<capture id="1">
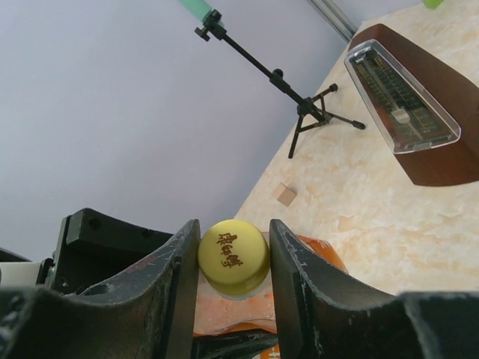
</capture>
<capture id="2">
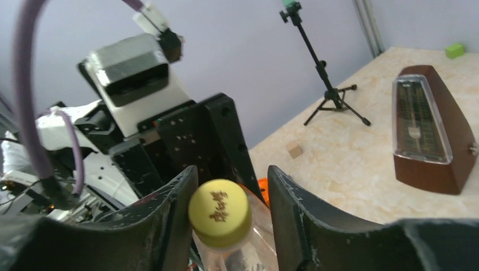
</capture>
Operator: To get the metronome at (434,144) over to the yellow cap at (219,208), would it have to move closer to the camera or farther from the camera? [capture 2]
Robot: closer
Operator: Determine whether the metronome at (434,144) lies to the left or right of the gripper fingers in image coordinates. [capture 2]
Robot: right
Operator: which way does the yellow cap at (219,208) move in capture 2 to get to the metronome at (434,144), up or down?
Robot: up
